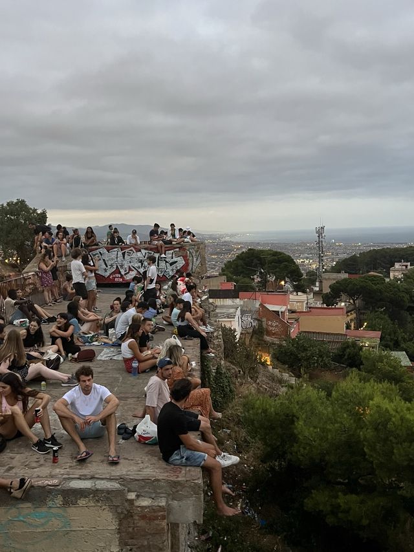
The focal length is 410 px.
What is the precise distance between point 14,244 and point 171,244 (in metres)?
18.8

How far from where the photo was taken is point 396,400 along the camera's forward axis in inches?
267

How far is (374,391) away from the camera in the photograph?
8.15m

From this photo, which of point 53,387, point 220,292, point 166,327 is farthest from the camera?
point 220,292

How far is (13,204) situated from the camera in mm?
31734

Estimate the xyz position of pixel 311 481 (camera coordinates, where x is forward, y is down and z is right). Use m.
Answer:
(7.10, 3.54, 1.80)

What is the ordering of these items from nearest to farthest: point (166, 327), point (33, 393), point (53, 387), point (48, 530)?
point (48, 530) < point (33, 393) < point (53, 387) < point (166, 327)

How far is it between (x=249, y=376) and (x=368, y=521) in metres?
8.01

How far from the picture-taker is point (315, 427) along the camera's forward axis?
704cm

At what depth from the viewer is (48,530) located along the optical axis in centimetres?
404

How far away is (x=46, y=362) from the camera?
22.6 feet

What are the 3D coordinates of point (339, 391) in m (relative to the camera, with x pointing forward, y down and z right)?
(8.34, 2.34, 2.69)

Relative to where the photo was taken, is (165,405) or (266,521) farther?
(266,521)

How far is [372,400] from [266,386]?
816 cm

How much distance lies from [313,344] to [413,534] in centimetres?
1916

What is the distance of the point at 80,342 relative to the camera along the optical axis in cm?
889

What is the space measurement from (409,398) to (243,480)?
9.16 meters

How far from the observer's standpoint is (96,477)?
13.4 feet

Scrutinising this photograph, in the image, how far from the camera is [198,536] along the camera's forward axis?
228 inches

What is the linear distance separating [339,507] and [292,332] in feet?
79.1

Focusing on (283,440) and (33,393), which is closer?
(33,393)

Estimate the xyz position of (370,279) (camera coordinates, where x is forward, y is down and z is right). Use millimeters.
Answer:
(50344, 396, 20010)

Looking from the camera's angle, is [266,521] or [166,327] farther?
[166,327]
